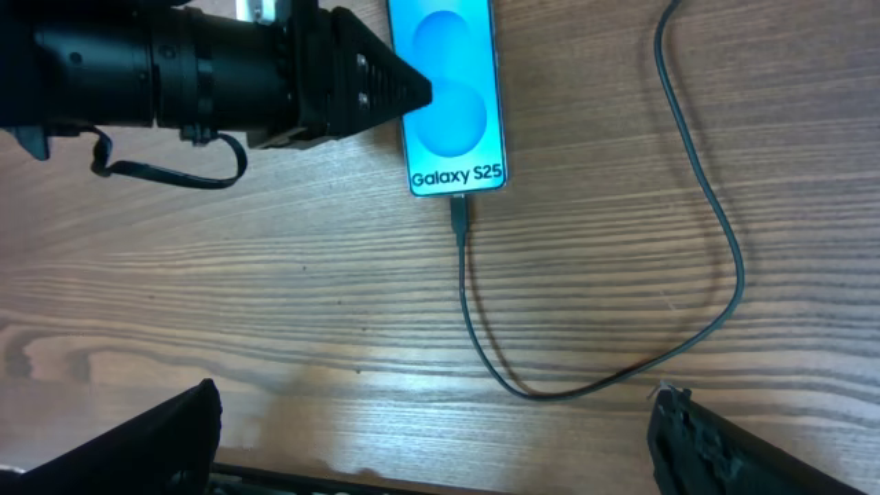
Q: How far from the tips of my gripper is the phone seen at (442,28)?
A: 27.2 centimetres
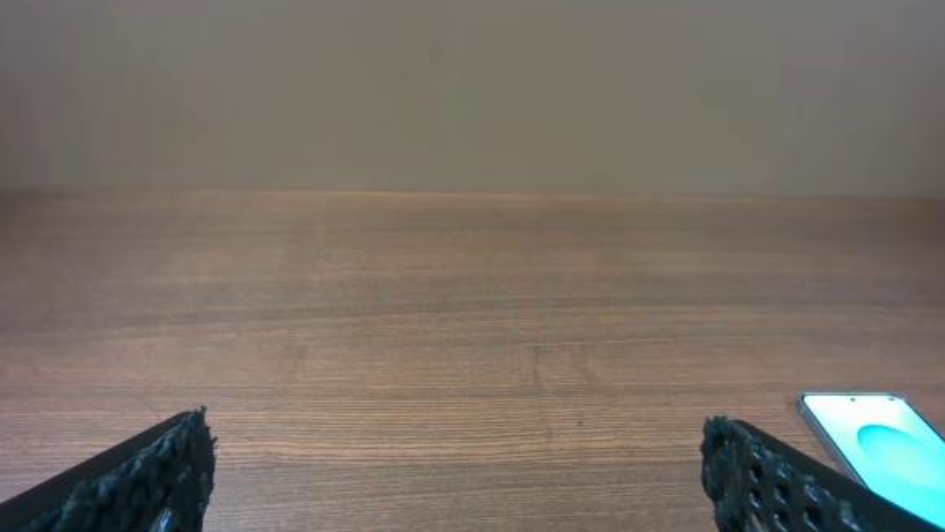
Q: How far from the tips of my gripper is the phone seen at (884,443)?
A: 33.7 centimetres
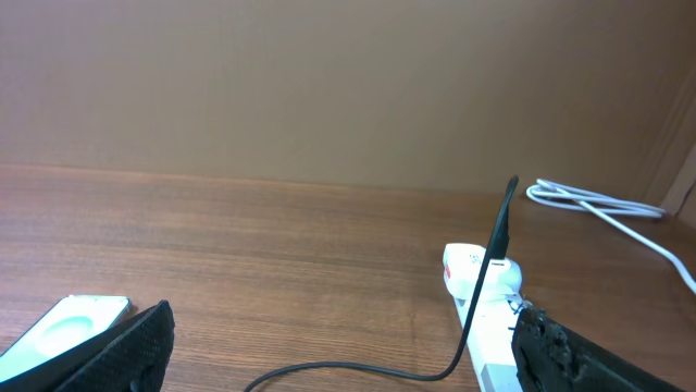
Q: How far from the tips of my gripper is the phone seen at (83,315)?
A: 34.0 centimetres
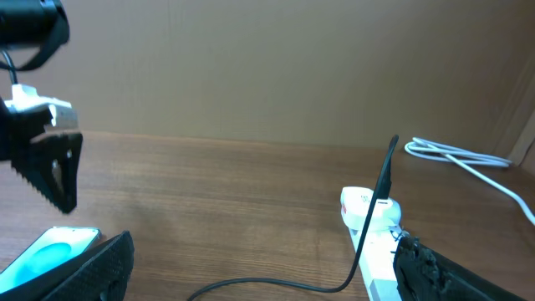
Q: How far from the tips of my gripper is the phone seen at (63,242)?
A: 33.9 centimetres
